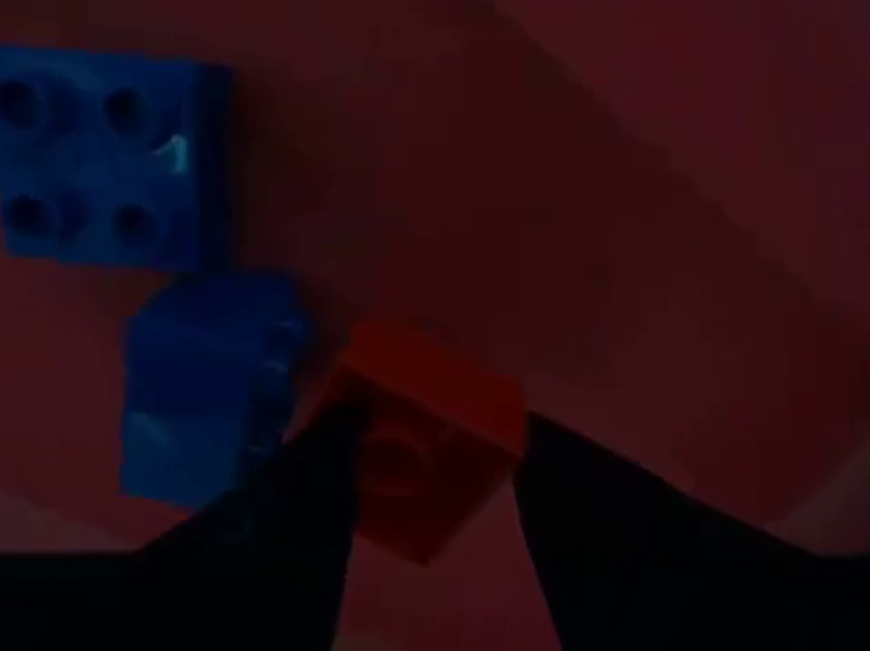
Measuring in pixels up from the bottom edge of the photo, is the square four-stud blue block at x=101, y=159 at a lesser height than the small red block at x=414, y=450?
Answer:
no
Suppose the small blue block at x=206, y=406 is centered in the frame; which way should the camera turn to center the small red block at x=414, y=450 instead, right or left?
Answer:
right
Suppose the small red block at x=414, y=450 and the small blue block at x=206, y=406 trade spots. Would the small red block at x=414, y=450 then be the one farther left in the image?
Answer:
yes
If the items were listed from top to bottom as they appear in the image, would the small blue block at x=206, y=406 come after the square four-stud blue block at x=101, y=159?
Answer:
yes
